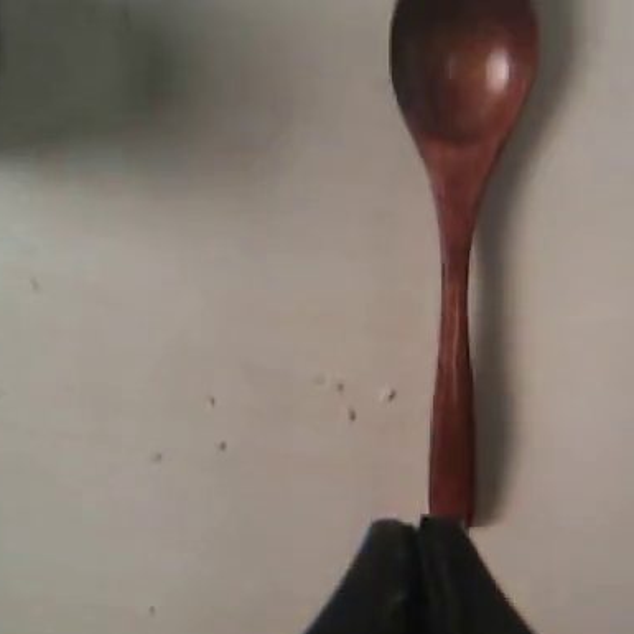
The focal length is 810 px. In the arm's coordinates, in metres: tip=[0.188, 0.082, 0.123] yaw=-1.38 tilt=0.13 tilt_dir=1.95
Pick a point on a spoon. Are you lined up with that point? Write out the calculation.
Spoon: pixel (463, 53)
Spot straight below the gripper: (471, 306)
Error right in the picture ~ -0.006 m
Error up in the picture ~ 0.070 m
Picture right, in the arm's axes = (cos(yaw), sin(yaw)) = (cos(-1.38), sin(-1.38)) = (0.190, -0.982)
Picture up, in the arm's axes = (-sin(yaw), cos(yaw)) = (0.982, 0.190)
Move = error right * picture right + error up * picture up = -0.006 * (0.190, -0.982) + 0.070 * (0.982, 0.190) = (0.068, 0.019) m
Target = tip + move = (0.188, 0.082) + (0.068, 0.019) = (0.256, 0.101) m
Distance to move = sqrt(0.068**2 + 0.019**2) = 0.071 m
Lined up (within 0.02 m)? 0.071 >= 0.02, so no
